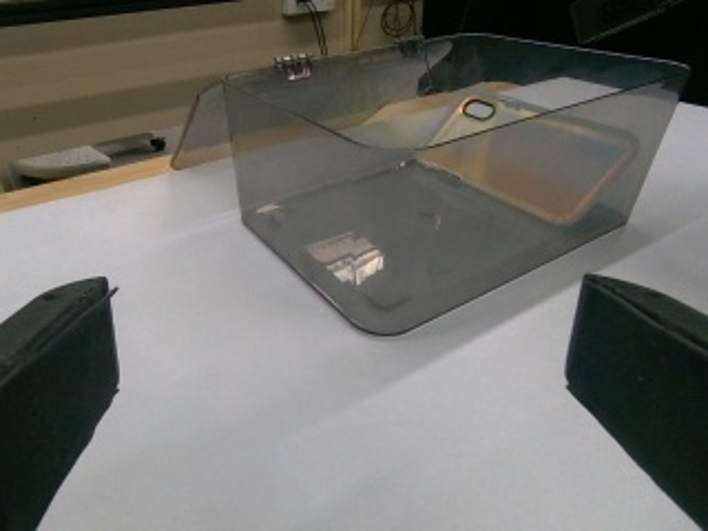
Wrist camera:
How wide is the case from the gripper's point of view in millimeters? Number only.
259

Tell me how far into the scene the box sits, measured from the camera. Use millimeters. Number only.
226

